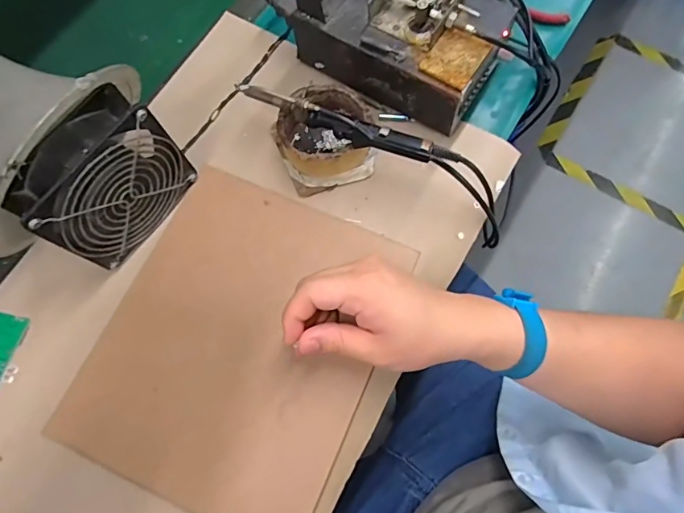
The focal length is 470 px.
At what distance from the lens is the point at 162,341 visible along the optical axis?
0.395 metres

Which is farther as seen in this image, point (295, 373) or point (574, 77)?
point (574, 77)

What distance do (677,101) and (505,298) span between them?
1.381 metres

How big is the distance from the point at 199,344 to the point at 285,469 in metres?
0.121

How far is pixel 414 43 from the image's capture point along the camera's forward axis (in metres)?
0.400

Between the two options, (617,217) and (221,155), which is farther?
(617,217)

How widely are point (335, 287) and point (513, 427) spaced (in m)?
0.250

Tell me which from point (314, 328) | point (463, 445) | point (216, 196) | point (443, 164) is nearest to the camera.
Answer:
point (314, 328)

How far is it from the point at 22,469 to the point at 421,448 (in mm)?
371

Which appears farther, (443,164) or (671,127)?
(671,127)

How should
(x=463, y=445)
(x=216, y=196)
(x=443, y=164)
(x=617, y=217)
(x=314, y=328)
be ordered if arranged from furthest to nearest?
(x=617, y=217) → (x=463, y=445) → (x=216, y=196) → (x=443, y=164) → (x=314, y=328)

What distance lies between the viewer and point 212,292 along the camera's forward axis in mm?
413

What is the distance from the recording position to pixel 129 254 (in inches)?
17.02

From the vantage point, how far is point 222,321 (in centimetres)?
40.4

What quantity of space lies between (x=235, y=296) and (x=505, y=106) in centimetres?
32.5

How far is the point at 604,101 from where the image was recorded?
1380 millimetres

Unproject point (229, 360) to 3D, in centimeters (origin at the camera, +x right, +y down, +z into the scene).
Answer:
(-9.2, 8.5, 39.4)

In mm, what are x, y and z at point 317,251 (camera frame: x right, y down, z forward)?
(-22, -5, 423)

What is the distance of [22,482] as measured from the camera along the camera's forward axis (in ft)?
1.263

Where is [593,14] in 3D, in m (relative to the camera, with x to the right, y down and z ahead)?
(0.800, -0.768, 1.426)

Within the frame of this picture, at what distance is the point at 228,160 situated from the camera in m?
0.455

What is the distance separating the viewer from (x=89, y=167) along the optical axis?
33.6 cm

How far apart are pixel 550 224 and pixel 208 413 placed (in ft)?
3.639
